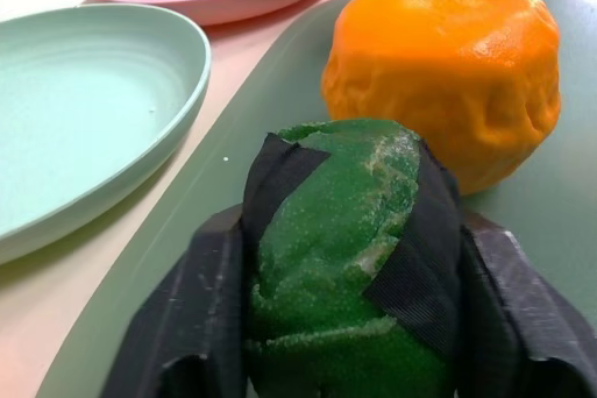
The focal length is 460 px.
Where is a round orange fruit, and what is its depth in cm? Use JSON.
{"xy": [448, 58], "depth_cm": 10.8}
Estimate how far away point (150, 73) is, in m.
0.236
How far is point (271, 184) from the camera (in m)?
0.082
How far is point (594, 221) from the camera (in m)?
0.131
